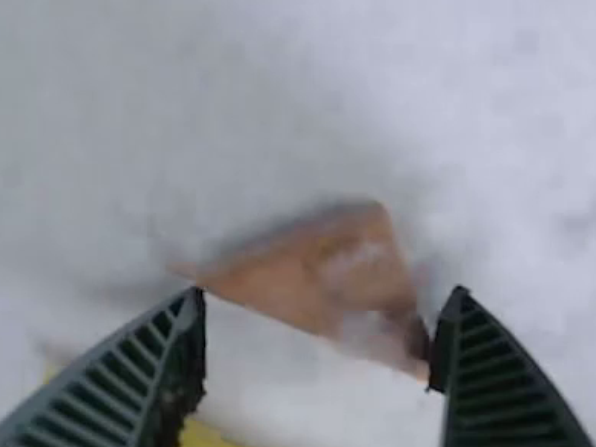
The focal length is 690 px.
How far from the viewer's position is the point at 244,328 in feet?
0.40

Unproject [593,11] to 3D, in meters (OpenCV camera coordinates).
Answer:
(0.046, -0.034, 0.112)

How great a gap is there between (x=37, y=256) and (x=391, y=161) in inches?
2.40

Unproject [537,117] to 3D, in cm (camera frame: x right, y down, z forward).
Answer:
(3.9, -1.8, 11.7)

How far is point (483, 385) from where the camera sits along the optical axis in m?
0.10

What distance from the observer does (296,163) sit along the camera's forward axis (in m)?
0.11

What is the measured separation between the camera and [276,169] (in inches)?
4.47

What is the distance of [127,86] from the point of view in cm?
10.6

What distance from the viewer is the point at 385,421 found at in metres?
0.13

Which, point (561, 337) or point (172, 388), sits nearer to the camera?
point (172, 388)

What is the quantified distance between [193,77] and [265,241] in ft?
0.10

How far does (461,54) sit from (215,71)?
0.04 m

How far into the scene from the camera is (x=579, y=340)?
0.433ft

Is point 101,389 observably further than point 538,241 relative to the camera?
No

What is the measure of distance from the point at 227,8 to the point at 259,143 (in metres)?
0.02

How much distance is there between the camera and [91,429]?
0.09 metres

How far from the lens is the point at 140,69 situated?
105 millimetres

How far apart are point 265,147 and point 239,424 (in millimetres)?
52

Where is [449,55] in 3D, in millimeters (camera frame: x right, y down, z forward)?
(24, -27, 111)

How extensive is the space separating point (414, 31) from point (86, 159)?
0.183 feet
